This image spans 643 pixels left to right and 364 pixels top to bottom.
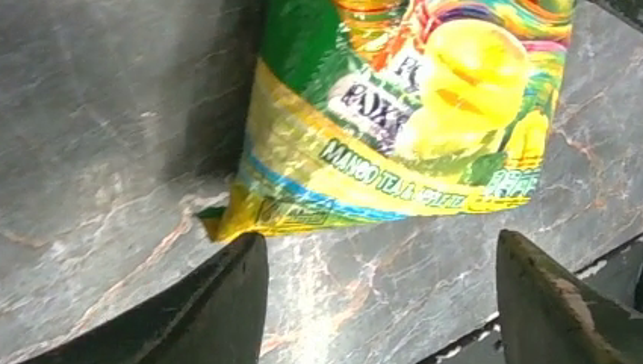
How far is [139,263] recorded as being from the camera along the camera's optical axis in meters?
0.181

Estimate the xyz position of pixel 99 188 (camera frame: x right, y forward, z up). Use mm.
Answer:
(-53, 165, -1)

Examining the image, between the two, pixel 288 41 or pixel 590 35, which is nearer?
pixel 288 41

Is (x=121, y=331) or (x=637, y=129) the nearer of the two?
(x=121, y=331)

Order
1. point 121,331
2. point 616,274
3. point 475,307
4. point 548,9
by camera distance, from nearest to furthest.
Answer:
point 121,331 → point 548,9 → point 475,307 → point 616,274

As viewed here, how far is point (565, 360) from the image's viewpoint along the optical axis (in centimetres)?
8.7

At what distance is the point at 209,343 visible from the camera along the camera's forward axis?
0.103m

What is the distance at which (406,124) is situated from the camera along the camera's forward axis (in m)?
0.174

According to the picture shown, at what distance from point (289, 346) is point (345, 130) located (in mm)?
98

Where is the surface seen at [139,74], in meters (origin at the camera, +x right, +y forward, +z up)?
(-0.043, 0.159, 0.026)

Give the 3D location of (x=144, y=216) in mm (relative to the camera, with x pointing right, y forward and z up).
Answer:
(-46, 176, -9)

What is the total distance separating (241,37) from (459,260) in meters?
0.148

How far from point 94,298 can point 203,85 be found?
0.062 meters

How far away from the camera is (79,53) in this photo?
0.490 feet

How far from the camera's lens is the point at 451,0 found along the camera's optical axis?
0.167 meters

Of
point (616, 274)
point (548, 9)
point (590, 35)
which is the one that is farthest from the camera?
point (616, 274)

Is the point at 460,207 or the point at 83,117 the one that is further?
the point at 460,207

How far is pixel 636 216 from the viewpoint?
37.2 cm

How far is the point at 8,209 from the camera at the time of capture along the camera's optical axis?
15.4 cm

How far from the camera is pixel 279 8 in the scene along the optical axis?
0.515ft

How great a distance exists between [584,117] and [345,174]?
0.553 feet

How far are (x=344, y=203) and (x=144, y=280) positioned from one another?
0.059 meters

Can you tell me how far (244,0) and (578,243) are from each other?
24.4 cm
